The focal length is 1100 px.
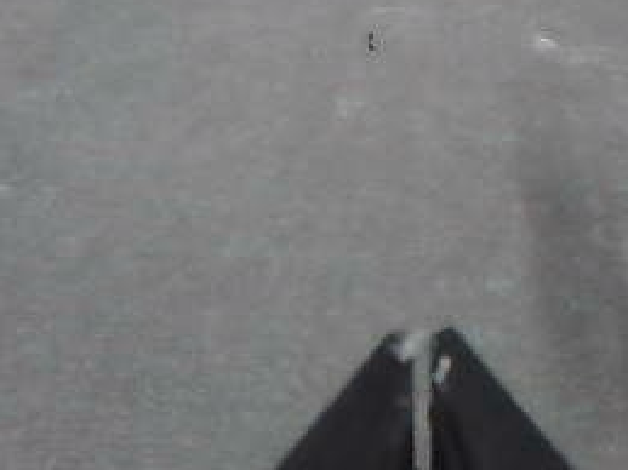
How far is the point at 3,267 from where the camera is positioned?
349 millimetres

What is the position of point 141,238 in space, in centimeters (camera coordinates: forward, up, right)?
(36.1, -0.1, -5.4)

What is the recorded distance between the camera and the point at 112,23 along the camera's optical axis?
0.485 m

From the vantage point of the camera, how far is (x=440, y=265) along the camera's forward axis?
35.2 cm

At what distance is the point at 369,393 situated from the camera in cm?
10.7

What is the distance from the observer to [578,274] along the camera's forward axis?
34.8 centimetres

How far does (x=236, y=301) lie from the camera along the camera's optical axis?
33.7cm

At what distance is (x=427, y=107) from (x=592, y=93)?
0.072 m

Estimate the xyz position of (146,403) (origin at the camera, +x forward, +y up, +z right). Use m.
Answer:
(0.304, -0.044, -0.043)

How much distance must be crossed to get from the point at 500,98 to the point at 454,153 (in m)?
0.049

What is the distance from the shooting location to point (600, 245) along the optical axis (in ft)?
1.186

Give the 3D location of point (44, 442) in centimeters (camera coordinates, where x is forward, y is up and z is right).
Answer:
(29.5, -5.1, -6.7)

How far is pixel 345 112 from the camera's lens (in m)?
0.428

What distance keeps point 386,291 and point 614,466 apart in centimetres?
8.8

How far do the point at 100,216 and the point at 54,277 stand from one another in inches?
1.25

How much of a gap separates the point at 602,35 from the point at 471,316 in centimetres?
21.3

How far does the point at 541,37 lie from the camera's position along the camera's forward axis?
1.595 feet
